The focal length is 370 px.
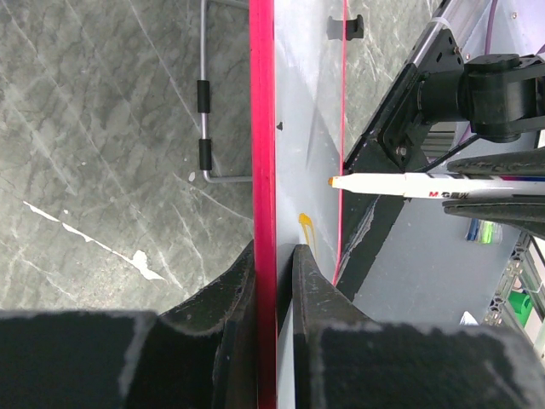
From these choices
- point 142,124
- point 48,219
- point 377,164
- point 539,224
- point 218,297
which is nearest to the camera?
point 218,297

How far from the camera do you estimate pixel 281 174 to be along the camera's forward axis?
0.109 m

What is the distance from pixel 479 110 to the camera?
1.242 ft

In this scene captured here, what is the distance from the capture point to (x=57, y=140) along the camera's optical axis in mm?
261

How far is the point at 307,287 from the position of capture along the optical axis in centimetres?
9.5

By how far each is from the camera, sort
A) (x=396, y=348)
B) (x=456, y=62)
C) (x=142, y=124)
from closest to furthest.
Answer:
(x=396, y=348) → (x=142, y=124) → (x=456, y=62)

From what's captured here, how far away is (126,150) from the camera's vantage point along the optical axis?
0.940 ft

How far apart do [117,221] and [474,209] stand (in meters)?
0.250

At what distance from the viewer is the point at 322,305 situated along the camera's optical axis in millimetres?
83

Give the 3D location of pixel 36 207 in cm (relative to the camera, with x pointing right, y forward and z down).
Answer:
(-16.1, 26.0, 0.2)

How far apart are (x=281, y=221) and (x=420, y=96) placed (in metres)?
0.413

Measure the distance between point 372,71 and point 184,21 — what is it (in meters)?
0.227

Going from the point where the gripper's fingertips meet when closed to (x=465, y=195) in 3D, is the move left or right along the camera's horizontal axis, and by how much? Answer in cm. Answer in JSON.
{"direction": "right", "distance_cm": 7.1}

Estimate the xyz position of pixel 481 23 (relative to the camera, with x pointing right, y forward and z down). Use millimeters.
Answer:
(323, 543, -279)

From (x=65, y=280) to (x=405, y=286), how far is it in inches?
16.81

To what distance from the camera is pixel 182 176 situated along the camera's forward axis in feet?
1.033

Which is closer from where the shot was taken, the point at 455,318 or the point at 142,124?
the point at 142,124

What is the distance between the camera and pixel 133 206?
11.62 inches

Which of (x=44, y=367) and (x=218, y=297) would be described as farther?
(x=218, y=297)

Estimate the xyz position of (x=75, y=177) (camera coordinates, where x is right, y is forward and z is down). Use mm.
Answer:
(-140, 270, -19)

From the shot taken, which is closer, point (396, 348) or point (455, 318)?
point (396, 348)

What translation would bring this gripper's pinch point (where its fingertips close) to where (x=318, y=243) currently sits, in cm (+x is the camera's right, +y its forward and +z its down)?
(2.0, 3.7, 0.1)

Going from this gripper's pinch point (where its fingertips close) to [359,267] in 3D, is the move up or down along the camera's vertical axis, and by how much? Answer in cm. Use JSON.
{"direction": "down", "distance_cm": 6.1}

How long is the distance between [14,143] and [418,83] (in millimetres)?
424

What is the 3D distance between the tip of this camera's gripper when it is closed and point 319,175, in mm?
48

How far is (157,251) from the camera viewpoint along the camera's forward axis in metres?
0.312

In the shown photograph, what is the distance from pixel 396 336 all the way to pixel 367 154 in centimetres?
42.0
